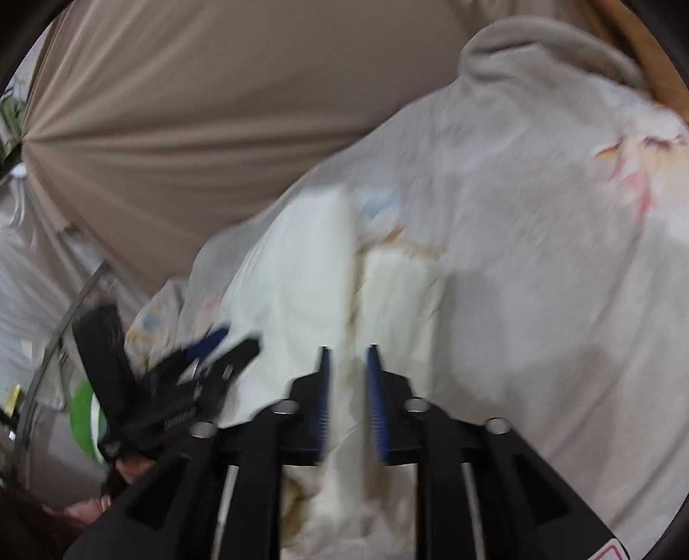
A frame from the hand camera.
Operator: How long would a straight line from the spot at (398, 152) to the spot at (507, 408) be? In inches, please.
Robot: about 15.8 inches
Operator: For this image, determine the depth of the spot at (496, 365). In inches, please.
Robot: about 6.4 inches
Operator: Camera-to-spot at (389, 396) range? In inches, please.
Robot: about 3.4 inches
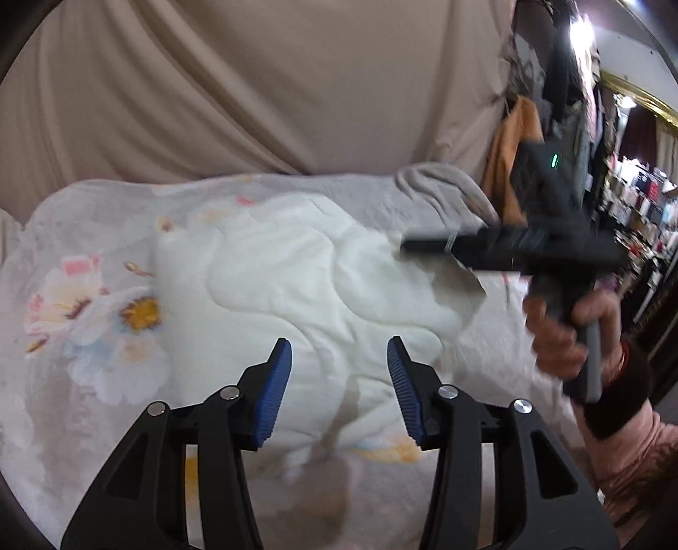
Operator: How long would a straight line from the spot at (463, 143) to the spot at (286, 73) be? In inches, please.
Robot: about 21.6 inches
Operator: For this image, determine the depth of the spot at (286, 73). In inches, please.
Robot: about 15.8 inches
Operator: Camera-to-spot at (287, 75) range? In inches, please.
Robot: about 15.8 inches
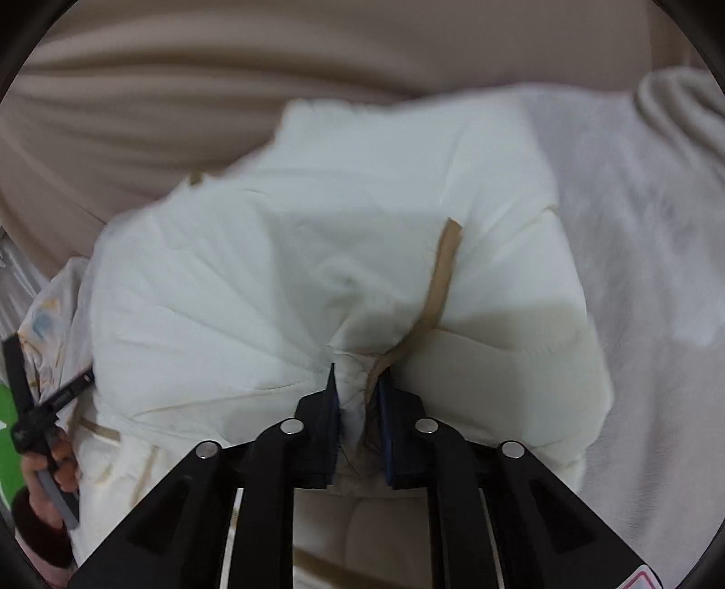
Operator: How long would a straight line from the spot at (199, 167) to the spot at (136, 193) be? In inches, please.
Robot: about 6.1 inches
Operator: For this image, determine the depth of the spot at (506, 299). In inches, please.
Robot: about 5.0 inches
Operator: Camera-to-spot at (208, 385) range? In inches, please.
Robot: about 6.1 inches
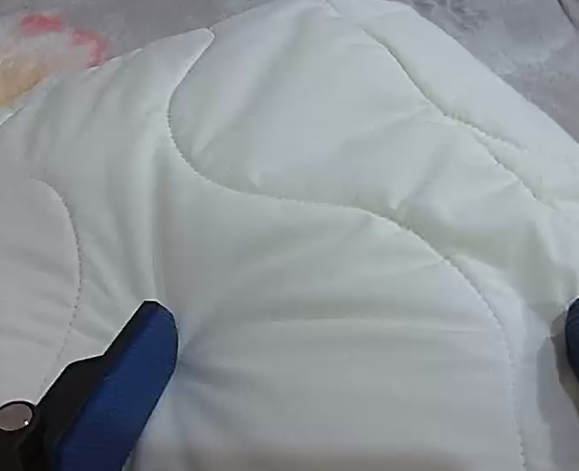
Operator: How long would a straight line from the spot at (378, 461) to the spot at (378, 351) be? In inches, please.
Robot: about 1.0 inches
Operator: For this image, determine the depth of the spot at (422, 219). In inches, please.
Robot: about 5.0 inches
Operator: Camera-to-spot at (326, 241) range? In inches, please.
Robot: about 5.0 inches
